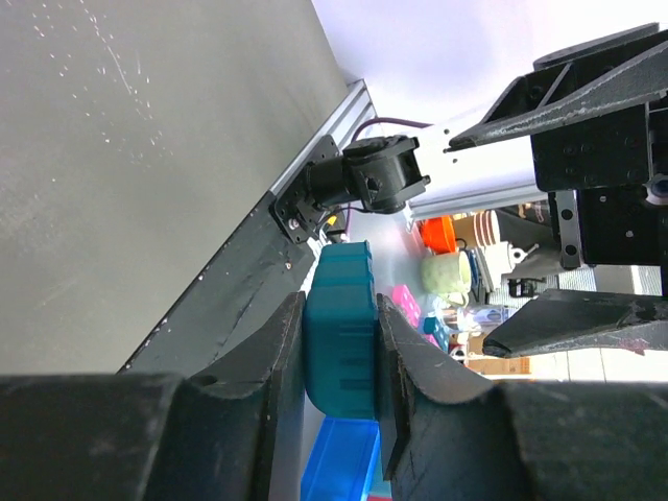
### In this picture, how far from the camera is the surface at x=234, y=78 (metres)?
Depth: 0.455 metres.

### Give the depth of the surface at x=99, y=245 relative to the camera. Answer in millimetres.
Approximately 302 millimetres.

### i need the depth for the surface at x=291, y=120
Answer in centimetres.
About 54.7 centimetres from the camera.

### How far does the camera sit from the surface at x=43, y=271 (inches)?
Somewhere near 10.5 inches.

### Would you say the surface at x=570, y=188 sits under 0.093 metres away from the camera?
No

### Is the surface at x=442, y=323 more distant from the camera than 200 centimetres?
No

